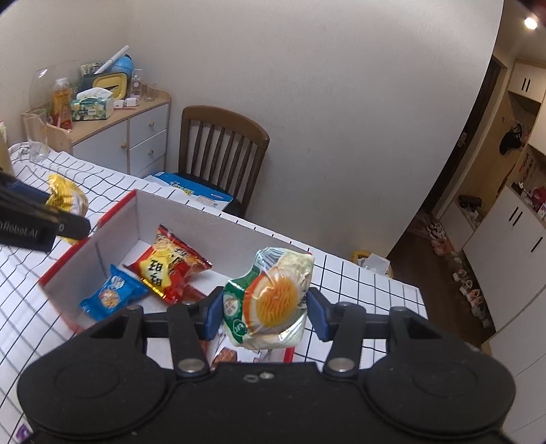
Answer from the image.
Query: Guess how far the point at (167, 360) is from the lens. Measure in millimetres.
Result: It's roughly 275 mm from the lens.
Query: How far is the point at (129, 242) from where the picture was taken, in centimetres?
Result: I'd say 37.2 cm.
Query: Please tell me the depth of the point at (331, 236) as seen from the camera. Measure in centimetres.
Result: Its depth is about 128.6 cm.
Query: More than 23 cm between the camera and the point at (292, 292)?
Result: No
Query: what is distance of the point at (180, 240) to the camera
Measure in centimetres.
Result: Looks like 36.2 cm.
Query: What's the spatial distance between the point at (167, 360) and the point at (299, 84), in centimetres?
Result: My estimate is 99.5 cm.
